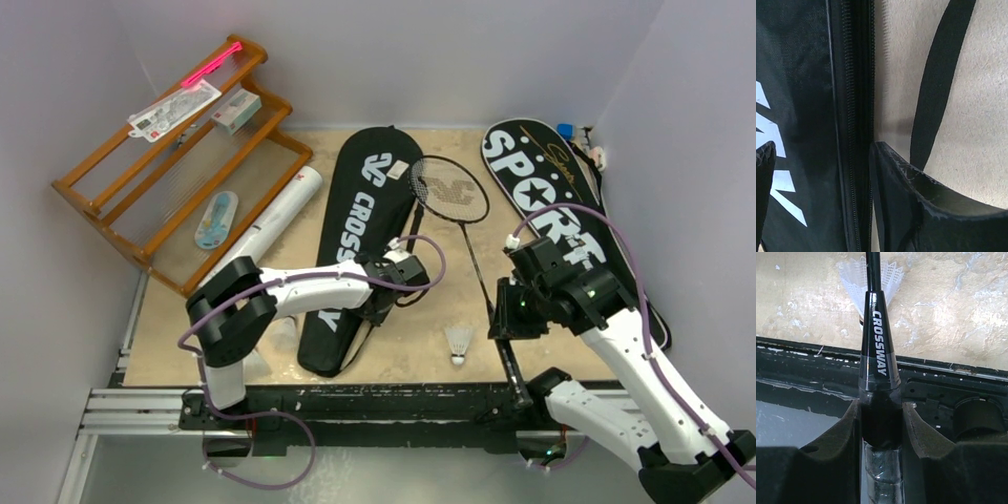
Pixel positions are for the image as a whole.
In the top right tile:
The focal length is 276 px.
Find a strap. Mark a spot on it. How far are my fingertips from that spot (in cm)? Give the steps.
Where the fingertips would meet: at (828, 147), depth ≈ 14.8 cm
Strap: at (944, 60), depth ≈ 13.2 cm
Forward = object depth - fingertip depth = 13.2 - 14.8 = -1.6 cm
Right of the fingertips ≈ 5.7 cm
Down from the fingertips ≈ -4.5 cm
Straight-line distance = sqrt(forward^2 + right^2 + down^2) = sqrt((-1.6)^2 + 5.7^2 + (-4.5)^2) = 7.4 cm
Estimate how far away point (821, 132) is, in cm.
15.8
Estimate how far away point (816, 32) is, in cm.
13.4
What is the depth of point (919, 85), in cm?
14.2
